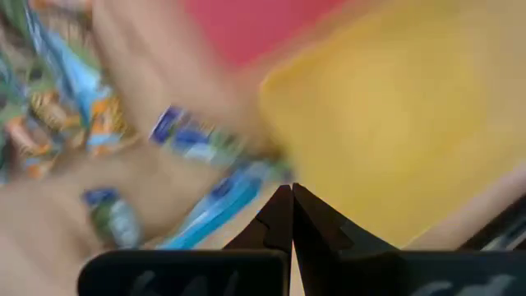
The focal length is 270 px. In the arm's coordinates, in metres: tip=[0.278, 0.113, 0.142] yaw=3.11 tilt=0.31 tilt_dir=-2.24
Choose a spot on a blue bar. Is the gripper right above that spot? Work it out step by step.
Blue bar: pixel (215, 201)
Going straight down, the gripper lands at: (245, 151)
Gap right in the image ≈ -0.030 m
Gap up in the image ≈ -0.042 m
Image right, in the arm's axes = (cos(yaw), sin(yaw)) = (cos(3.11), sin(3.11)) = (-1.000, 0.032)
Image up, in the arm's axes = (-sin(yaw), cos(yaw)) = (-0.032, -1.000)
Move = gap right · image right + gap up · image up = -0.030 · (-1.000, 0.032) + (-0.042) · (-0.032, -1.000) = (0.031, 0.041) m
New position = tip + move = (0.278, 0.113) + (0.031, 0.041) = (0.309, 0.154) m
Length of the move = √(0.031² + 0.041²) = 0.051 m
Lined up (within 0.02 m)? 0.051 ≥ 0.02, so no
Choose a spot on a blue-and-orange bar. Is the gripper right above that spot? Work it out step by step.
Blue-and-orange bar: pixel (191, 135)
Going straight down, the gripper lands at: (245, 151)
Gap right in the image ≈ -0.052 m
Gap up in the image ≈ 0.016 m
Image right, in the arm's axes = (cos(yaw), sin(yaw)) = (cos(3.11), sin(3.11)) = (-1.000, 0.032)
Image up, in the arm's axes = (-sin(yaw), cos(yaw)) = (-0.032, -1.000)
Move = gap right · image right + gap up · image up = -0.052 · (-1.000, 0.032) + 0.016 · (-0.032, -1.000) = (0.051, -0.018) m
New position = tip + move = (0.278, 0.113) + (0.051, -0.018) = (0.329, 0.095) m
Length of the move = √(0.051² + (-0.018)²) = 0.054 m
Lined up (within 0.02 m)? 0.054 ≥ 0.02, so no
